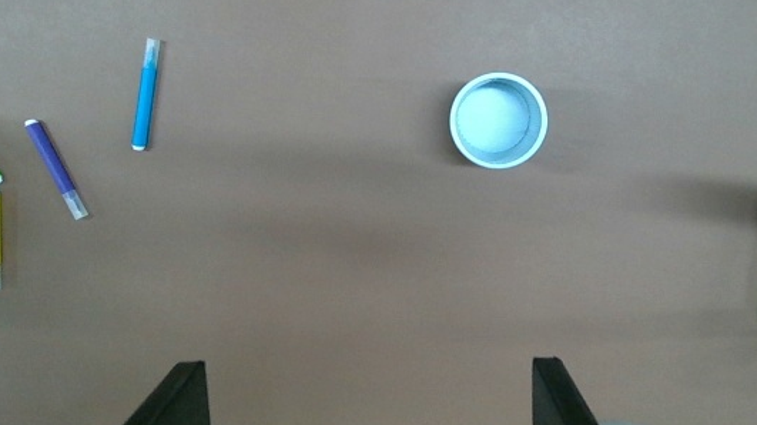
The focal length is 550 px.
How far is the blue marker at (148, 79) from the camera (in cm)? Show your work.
True size ≈ 13.2 cm
Edges: (139, 150), (154, 39)
Size in the image = √((154 − 139)² + (150 − 39)²) = 112 px
Distance = focal length × true size ÷ size in the image = 550 × 13.2 ÷ 112 = 64.8 cm
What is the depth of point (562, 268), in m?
0.62
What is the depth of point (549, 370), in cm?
13.9
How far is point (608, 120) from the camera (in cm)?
59.3
